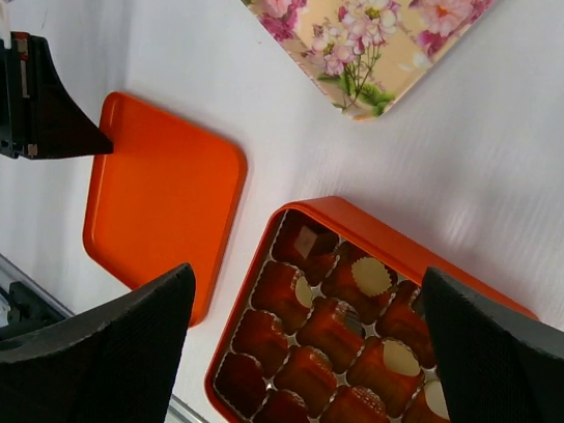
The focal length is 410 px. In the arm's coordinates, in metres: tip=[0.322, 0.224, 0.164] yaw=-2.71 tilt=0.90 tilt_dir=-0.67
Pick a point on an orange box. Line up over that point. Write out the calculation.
Orange box: pixel (307, 235)
Spot straight below the gripper: (417, 235)
Offset right in the picture ≈ -0.065 m
Offset up in the picture ≈ -0.001 m
Picture right, in the arm's axes = (cos(yaw), sin(yaw)) = (cos(-2.71), sin(-2.71)) = (-0.908, -0.418)
Picture up, in the arm's axes = (-sin(yaw), cos(yaw)) = (0.418, -0.908)
Move = offset right * picture right + offset up * picture up = -0.065 * (-0.908, -0.418) + (-0.001) * (0.418, -0.908) = (0.059, 0.028) m
Target = tip + move = (0.322, 0.224) + (0.059, 0.028) = (0.381, 0.252) m
Length of the move = sqrt(0.059^2 + 0.028^2) = 0.065 m
Lined up before the move (within 0.02 m)? 0.065 >= 0.02, so no
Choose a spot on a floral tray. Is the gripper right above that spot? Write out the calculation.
Floral tray: pixel (365, 36)
Spot straight below the gripper: (417, 235)
Offset right in the picture ≈ -0.036 m
Offset up in the picture ≈ 0.134 m
Picture right, in the arm's axes = (cos(yaw), sin(yaw)) = (cos(-2.71), sin(-2.71)) = (-0.908, -0.418)
Picture up, in the arm's axes = (-sin(yaw), cos(yaw)) = (0.418, -0.908)
Move = offset right * picture right + offset up * picture up = -0.036 * (-0.908, -0.418) + 0.134 * (0.418, -0.908) = (0.089, -0.107) m
Target = tip + move = (0.322, 0.224) + (0.089, -0.107) = (0.411, 0.117) m
Length of the move = sqrt(0.089^2 + (-0.107)^2) = 0.139 m
Lined up (within 0.02 m)? 0.139 >= 0.02, so no
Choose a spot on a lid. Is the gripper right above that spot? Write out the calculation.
Lid: pixel (164, 194)
Spot straight below the gripper: (417, 235)
Offset right in the picture ≈ -0.244 m
Offset up in the picture ≈ 0.024 m
Picture right, in the arm's axes = (cos(yaw), sin(yaw)) = (cos(-2.71), sin(-2.71)) = (-0.908, -0.418)
Picture up, in the arm's axes = (-sin(yaw), cos(yaw)) = (0.418, -0.908)
Move = offset right * picture right + offset up * picture up = -0.244 * (-0.908, -0.418) + 0.024 * (0.418, -0.908) = (0.232, 0.080) m
Target = tip + move = (0.322, 0.224) + (0.232, 0.080) = (0.554, 0.304) m
Length of the move = sqrt(0.232^2 + 0.080^2) = 0.245 m
Lined up (within 0.02 m)? 0.245 >= 0.02, so no
